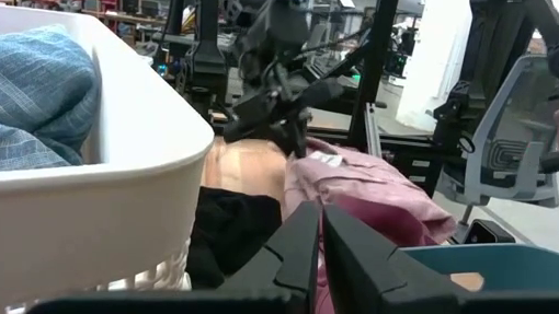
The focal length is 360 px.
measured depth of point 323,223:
0.099 m
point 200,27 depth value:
0.675 m
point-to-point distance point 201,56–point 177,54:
0.651 m
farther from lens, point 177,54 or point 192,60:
point 177,54
